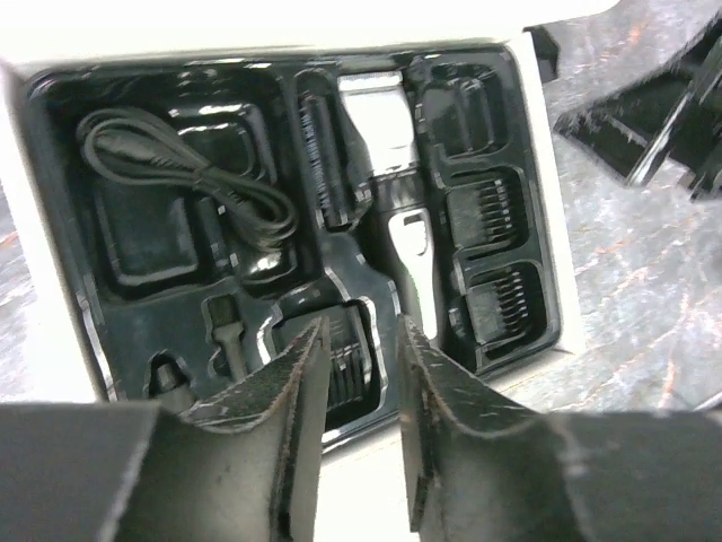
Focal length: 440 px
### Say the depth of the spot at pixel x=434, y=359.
Approximately 0.104 meters

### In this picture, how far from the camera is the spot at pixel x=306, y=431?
Approximately 0.089 meters

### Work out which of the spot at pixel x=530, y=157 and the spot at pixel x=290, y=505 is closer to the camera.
The spot at pixel x=290, y=505

